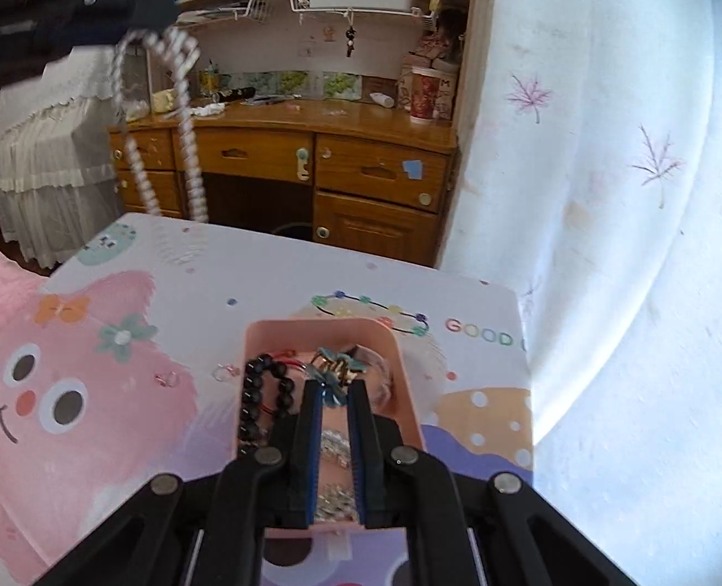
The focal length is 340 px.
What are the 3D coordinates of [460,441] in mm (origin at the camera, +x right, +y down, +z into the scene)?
(88, 126, 261)

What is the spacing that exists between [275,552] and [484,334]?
300 millimetres

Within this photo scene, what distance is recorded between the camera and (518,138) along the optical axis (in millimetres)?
372

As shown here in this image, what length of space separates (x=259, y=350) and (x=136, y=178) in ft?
3.529

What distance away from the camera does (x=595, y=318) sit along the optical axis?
0.251 m

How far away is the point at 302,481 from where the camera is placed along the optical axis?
7.2 centimetres

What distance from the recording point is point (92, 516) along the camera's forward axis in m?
0.156

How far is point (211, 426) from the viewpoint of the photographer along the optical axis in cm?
24.6

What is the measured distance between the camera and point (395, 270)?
431 mm

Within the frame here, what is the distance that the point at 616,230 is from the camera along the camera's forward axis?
0.702ft

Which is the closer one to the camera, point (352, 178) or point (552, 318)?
point (552, 318)

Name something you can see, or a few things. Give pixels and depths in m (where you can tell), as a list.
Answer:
- wooden desk (277,121): 0.768 m
- black bead bracelet (255,402)
- cartoon-print table (112,419): 0.228 m
- pink tray (400,390): 0.258 m
- white curtain (607,198): 0.206 m
- long pearl necklace (189,132)

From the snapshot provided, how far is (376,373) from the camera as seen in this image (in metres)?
0.305

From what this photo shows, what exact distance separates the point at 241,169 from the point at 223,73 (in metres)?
0.722

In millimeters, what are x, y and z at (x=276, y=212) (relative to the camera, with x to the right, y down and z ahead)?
(-339, -332, 1316)

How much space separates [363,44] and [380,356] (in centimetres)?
120.6

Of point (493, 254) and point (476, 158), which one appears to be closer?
point (476, 158)

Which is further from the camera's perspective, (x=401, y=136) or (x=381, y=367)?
(x=401, y=136)
